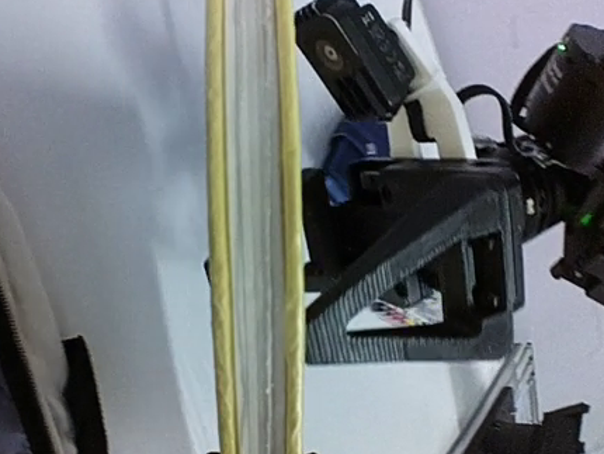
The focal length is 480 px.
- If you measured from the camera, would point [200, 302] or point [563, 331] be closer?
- Point [200, 302].
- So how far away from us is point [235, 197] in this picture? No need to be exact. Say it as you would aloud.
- Sixty-eight millimetres.
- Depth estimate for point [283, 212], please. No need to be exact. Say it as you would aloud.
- Sixty-nine millimetres.
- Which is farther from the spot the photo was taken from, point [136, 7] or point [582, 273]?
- Point [136, 7].
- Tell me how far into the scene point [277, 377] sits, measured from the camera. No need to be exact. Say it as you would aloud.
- Sixty-nine millimetres.
